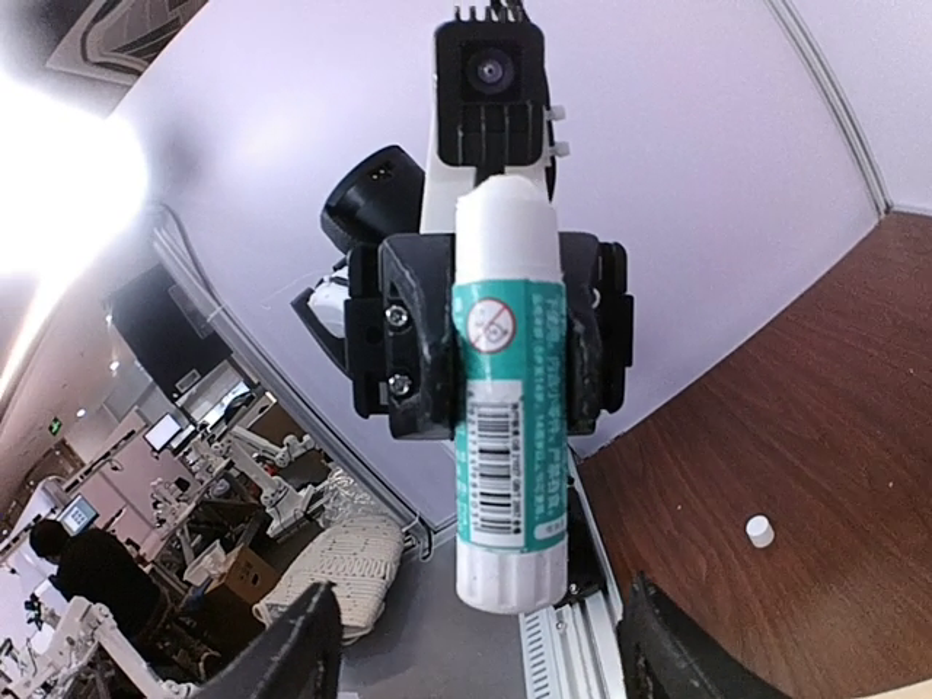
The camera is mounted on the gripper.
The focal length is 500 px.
Prompt: Would you need to subtract from the white cap seen at x=759, y=527's x-coordinate to reach the centre's x?
Response: Yes.

Prompt: Scanning sideways across the image, starting from which edge, right or left, would the white cap seen at x=759, y=527 turn up later?
Response: Left.

